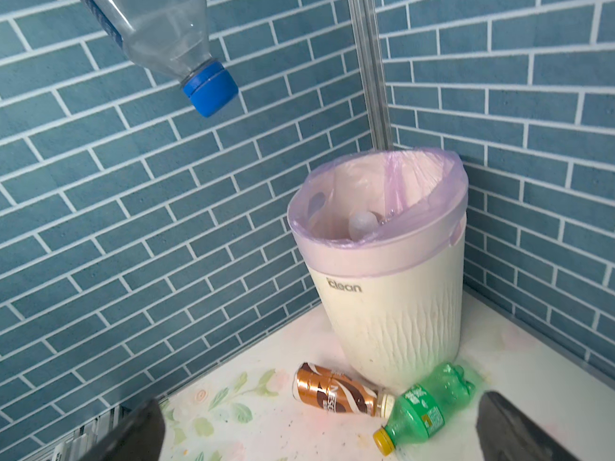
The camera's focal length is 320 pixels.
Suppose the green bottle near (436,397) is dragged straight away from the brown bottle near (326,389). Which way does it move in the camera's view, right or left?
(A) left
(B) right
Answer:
B
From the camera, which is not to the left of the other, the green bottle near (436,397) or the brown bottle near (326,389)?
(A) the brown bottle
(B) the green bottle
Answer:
B
